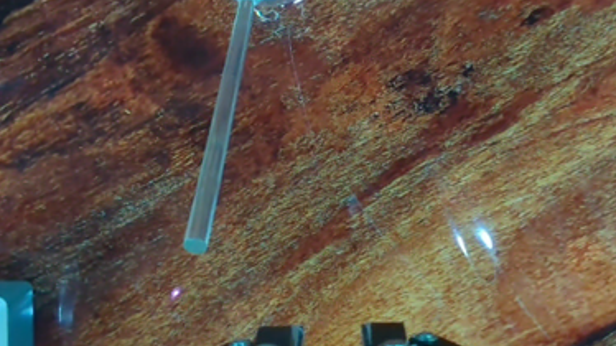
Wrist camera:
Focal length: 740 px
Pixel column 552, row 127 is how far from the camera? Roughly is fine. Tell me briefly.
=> That's 0.49 metres.
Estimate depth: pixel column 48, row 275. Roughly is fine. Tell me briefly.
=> It's roughly 0.51 metres from the lens.
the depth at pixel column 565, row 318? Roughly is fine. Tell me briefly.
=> About 0.51 metres.
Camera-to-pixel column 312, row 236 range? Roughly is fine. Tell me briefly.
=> 0.51 metres, roughly.
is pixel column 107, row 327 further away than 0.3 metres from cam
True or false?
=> True
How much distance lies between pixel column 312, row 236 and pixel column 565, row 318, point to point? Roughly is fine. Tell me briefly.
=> Close to 0.18 metres.
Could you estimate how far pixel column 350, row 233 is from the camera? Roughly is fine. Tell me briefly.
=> It's about 0.50 metres away.
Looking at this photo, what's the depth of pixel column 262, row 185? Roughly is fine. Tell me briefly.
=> About 0.50 metres.
